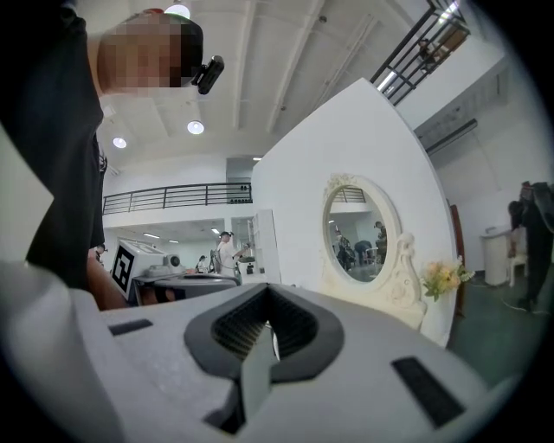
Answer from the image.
Estimate depth: the spot at pixel column 318, row 207. In feet, please. Number only.
3.3
What is the distance between the camera and the spot at pixel column 216, row 215 (feet)? Number only.
12.8
What distance is the spot at pixel column 216, row 167 from the camera at (feet)? Number only.
15.4
